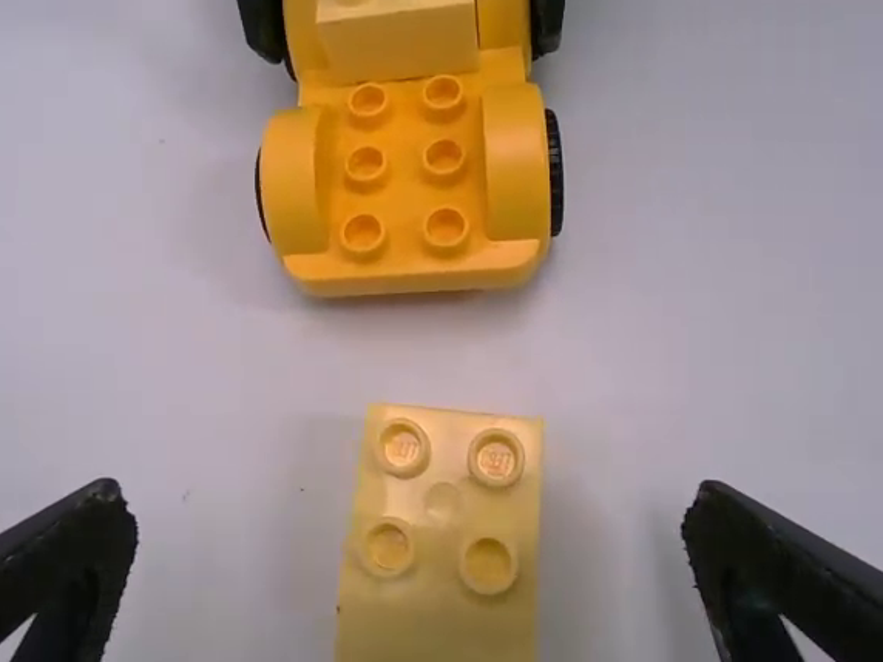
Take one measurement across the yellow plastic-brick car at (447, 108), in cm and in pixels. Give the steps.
Real size ~ 5.2 cm
Edges: (292, 108), (544, 108)
Size in the image = 544 - 292 = 252 px
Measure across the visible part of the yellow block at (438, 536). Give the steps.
Real size ~ 3.1 cm
Edges: (350, 533), (538, 540)
Size in the image = sqrt((538 - 350)**2 + (540 - 533)**2) = 188 px
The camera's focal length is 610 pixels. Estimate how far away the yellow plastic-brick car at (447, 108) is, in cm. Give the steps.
Depth = focal length * real size / size in the image = 610 * 5.2 / 252 = 12.6 cm
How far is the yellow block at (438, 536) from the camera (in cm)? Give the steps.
Depth = focal length * real size / size in the image = 610 * 3.1 / 188 = 10.1 cm
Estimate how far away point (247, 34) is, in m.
0.139
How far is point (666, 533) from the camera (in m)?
0.113
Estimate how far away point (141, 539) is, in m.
0.125
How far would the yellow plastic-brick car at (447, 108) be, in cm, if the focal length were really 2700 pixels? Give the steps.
Depth = focal length * real size / size in the image = 2700 * 5.2 / 252 = 55.7 cm
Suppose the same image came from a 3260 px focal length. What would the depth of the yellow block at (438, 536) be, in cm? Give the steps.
Depth = focal length * real size / size in the image = 3260 * 3.1 / 188 = 53.8 cm
